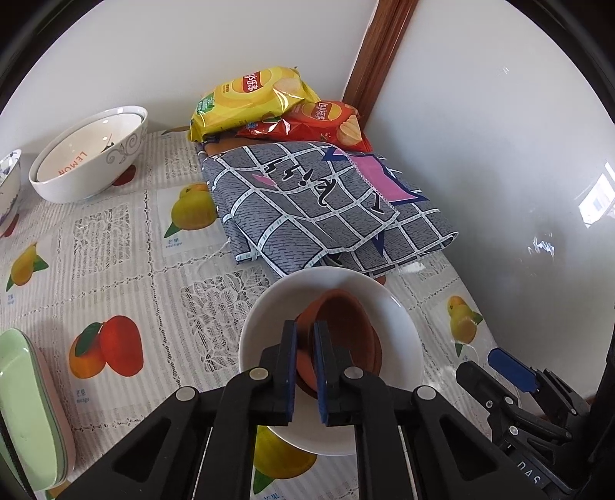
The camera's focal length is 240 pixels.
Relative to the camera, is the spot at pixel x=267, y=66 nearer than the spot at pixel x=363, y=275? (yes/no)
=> No.
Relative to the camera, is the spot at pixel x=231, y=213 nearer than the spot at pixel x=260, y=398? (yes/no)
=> No.
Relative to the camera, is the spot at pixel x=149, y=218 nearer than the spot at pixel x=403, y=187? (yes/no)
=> Yes.
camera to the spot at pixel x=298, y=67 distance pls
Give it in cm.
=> 35
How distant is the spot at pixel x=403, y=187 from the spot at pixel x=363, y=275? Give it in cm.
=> 20
